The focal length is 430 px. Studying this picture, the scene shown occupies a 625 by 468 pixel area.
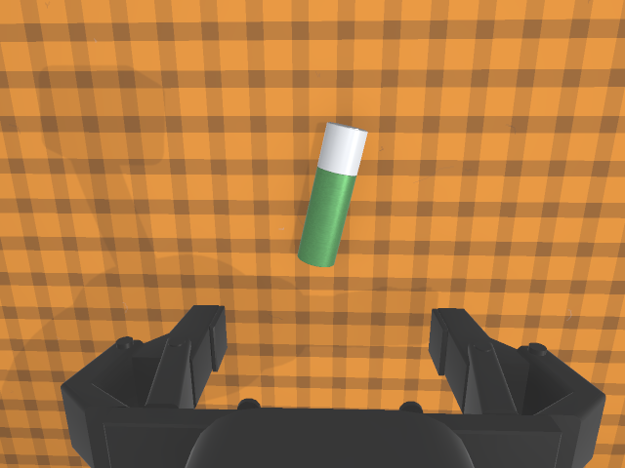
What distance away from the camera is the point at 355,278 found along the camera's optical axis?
0.172 metres

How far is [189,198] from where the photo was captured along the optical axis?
0.541 ft

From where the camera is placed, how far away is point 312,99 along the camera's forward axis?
0.153 m

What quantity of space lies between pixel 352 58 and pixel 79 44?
0.095 metres

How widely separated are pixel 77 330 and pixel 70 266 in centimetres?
2.9

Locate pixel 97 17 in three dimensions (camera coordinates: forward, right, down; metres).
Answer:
(0.148, -0.073, -0.074)

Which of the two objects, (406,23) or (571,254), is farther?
(571,254)

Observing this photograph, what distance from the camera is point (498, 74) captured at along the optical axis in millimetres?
148

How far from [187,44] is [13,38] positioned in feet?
0.201

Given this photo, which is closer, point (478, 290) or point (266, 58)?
point (266, 58)

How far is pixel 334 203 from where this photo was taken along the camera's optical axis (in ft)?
0.488

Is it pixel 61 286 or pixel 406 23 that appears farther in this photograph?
pixel 61 286

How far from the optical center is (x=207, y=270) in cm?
17.3

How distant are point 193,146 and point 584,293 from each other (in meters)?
0.160

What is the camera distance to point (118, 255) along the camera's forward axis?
0.567ft

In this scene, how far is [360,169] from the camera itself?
0.159 metres

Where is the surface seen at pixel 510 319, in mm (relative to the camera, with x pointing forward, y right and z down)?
(174, 79, 34)
